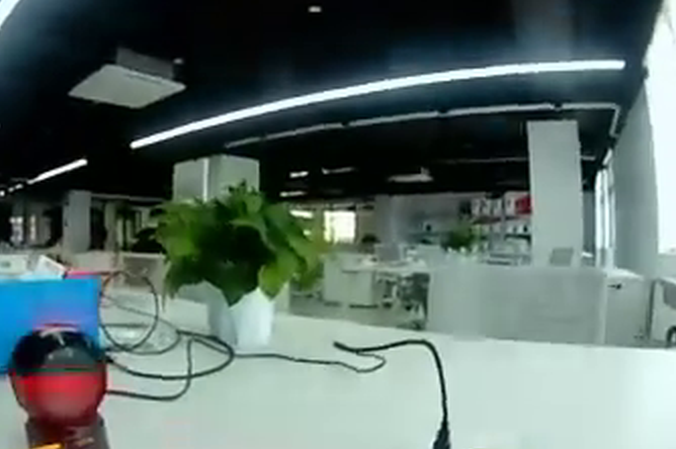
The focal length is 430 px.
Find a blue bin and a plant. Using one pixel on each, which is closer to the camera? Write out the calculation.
Blue bin: pixel (13, 308), depth ≈ 56.1 cm
Plant: pixel (239, 243), depth ≈ 78.3 cm
Depths: 56.1 < 78.3
Closer to the camera: blue bin
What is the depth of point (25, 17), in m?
2.602
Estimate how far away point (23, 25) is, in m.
2.703
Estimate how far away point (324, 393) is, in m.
0.575
